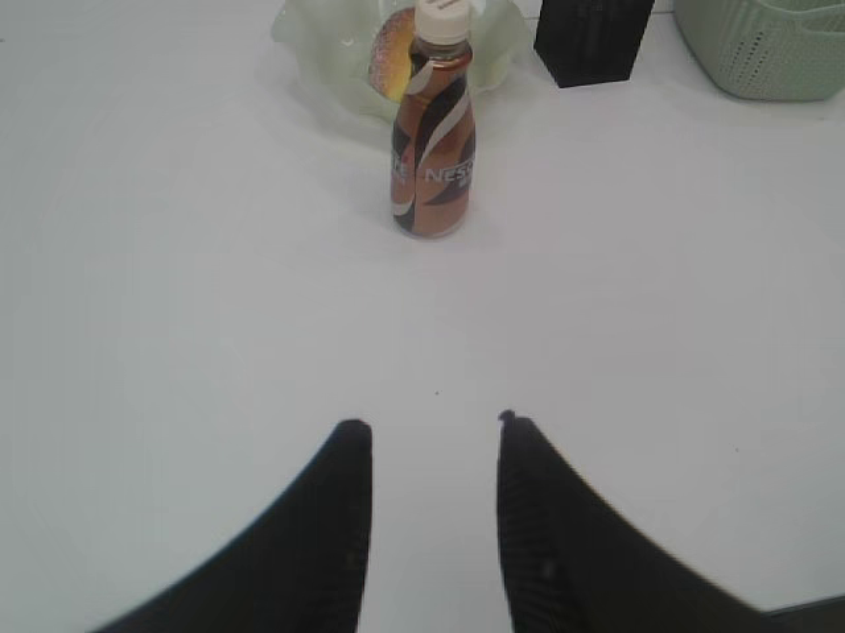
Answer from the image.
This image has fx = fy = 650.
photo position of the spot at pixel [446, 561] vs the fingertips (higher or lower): Lower.
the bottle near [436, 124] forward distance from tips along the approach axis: 315 millimeters.
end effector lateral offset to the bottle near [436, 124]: Right by 4 millimeters.
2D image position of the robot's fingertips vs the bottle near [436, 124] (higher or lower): Lower.
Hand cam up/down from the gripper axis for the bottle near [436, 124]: Up.
